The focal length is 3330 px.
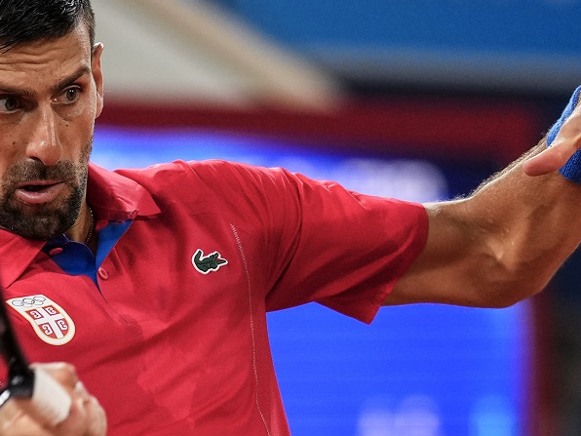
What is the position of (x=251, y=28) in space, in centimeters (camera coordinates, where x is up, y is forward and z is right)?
(95, 1675, -20)

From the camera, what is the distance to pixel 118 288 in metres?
4.97

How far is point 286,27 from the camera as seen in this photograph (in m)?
17.0

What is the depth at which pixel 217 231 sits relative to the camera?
5.26 metres

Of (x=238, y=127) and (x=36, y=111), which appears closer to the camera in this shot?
(x=36, y=111)

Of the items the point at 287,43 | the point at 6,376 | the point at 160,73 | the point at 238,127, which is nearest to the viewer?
the point at 6,376

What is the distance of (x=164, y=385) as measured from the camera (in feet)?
15.9

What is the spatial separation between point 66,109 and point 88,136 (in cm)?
9

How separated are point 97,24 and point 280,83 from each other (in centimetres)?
106

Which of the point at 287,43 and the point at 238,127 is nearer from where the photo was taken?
the point at 238,127

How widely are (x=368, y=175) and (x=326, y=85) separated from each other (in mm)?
6064

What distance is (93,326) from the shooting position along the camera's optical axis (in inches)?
190

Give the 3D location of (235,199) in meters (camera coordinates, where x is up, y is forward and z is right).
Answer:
(0.03, 5.39, -0.09)

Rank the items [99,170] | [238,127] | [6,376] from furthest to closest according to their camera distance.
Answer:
[238,127]
[99,170]
[6,376]

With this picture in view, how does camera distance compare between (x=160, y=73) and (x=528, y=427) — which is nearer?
(x=528, y=427)

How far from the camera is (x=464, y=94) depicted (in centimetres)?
1799

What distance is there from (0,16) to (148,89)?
866 centimetres

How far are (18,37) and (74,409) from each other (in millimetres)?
1000

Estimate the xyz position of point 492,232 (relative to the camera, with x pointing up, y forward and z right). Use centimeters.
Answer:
(-2, 563, 34)

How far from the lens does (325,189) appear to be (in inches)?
220

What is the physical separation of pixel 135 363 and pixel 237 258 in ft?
1.46

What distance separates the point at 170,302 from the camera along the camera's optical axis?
5008 mm

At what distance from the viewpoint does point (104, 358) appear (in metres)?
4.81
